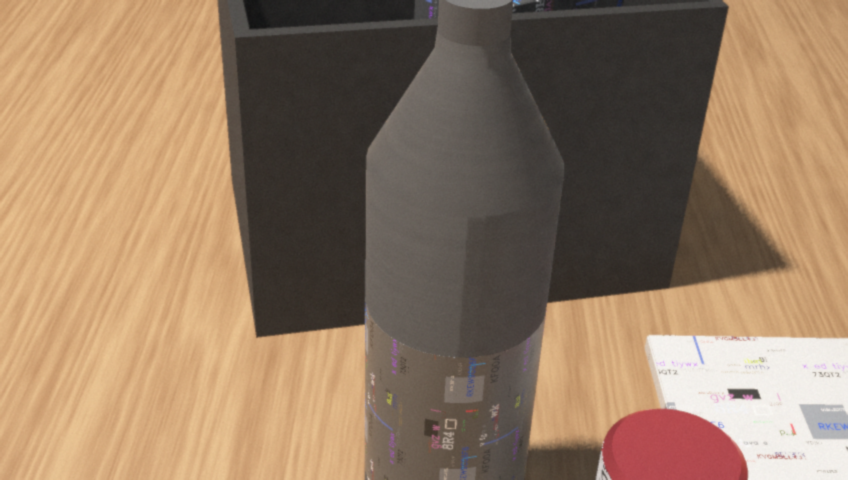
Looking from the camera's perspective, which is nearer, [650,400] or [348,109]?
[348,109]

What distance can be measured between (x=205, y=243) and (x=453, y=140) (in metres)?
0.416

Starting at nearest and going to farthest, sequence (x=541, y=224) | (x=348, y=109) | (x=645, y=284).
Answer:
(x=541, y=224)
(x=348, y=109)
(x=645, y=284)

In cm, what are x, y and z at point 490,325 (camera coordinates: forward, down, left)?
(48.3, 3.8, -3.0)

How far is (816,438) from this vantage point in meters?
0.658

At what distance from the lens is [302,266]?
70.6 centimetres

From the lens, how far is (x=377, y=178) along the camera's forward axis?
18.29 inches

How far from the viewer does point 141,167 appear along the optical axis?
901 millimetres

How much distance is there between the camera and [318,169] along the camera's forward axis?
0.666 m

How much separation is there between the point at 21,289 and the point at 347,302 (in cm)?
23.5

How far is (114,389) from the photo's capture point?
687mm

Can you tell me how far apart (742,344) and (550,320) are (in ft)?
0.425

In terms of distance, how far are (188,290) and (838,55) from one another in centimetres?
73.0

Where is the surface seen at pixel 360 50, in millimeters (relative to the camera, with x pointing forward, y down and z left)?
(626, -109, 37)

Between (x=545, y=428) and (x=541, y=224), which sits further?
(x=545, y=428)

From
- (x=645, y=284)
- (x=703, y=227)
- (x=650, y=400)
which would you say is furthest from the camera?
(x=703, y=227)

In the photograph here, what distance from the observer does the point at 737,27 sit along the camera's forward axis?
3.849ft

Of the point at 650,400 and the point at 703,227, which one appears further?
the point at 703,227

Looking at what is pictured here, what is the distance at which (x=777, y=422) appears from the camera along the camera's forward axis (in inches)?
26.30

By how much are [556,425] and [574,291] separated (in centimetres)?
12.8

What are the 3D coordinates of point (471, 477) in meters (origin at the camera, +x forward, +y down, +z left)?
(0.540, 0.118, -0.024)

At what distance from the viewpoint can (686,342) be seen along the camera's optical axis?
72.7 cm

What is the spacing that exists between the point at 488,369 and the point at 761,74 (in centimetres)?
69.7
